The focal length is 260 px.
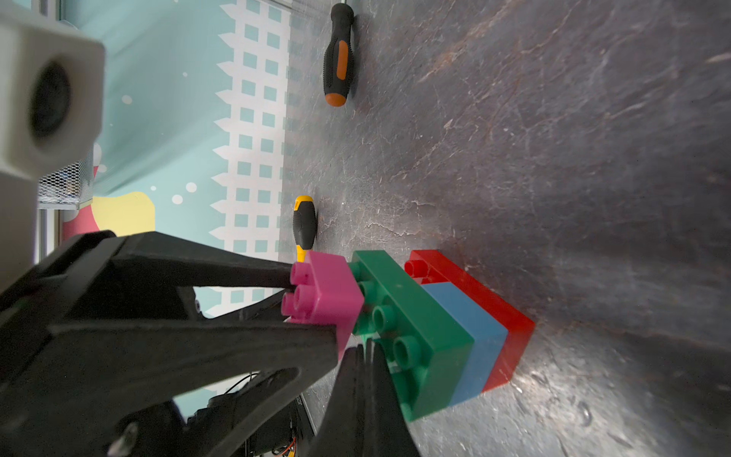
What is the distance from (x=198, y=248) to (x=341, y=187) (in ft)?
0.650

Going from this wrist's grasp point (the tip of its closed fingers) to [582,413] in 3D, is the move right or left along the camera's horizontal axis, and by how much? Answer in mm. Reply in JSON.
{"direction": "right", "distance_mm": 83}

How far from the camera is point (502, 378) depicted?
4.57 inches

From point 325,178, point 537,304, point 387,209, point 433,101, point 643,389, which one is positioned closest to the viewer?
point 643,389

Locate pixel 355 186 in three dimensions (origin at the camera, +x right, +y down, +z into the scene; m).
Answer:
(-0.005, -0.035, 0.274)

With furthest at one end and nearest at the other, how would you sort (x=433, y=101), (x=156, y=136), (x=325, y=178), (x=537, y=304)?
(x=156, y=136) > (x=325, y=178) > (x=433, y=101) > (x=537, y=304)

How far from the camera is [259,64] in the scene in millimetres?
632

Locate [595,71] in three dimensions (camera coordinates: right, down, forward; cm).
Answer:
(9.0, -5.3, 9.8)

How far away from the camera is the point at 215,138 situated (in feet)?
1.974

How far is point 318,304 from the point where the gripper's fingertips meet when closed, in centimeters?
2.7

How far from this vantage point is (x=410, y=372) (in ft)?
0.300

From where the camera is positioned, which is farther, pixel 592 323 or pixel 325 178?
pixel 325 178

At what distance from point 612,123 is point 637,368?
79 millimetres

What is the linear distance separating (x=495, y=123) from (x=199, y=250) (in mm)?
158

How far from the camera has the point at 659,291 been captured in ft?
0.264

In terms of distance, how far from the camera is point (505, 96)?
0.129 meters

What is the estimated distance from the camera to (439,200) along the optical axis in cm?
16.6

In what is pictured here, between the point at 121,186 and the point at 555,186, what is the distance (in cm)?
71.9

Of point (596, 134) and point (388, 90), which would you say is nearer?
point (596, 134)

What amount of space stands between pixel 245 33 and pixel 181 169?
1.109 feet

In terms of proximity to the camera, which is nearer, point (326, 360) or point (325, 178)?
point (326, 360)

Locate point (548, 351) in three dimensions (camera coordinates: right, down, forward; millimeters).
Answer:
(79, 51, 107)

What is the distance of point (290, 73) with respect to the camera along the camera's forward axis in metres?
0.602

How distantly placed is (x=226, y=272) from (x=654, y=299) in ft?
0.529

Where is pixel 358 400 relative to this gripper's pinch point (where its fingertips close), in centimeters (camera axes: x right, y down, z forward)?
(-0.1, -0.5, -2.6)

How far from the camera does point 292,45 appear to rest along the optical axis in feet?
1.989

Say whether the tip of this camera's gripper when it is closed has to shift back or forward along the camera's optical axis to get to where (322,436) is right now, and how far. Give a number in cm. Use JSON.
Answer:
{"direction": "back", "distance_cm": 3.7}
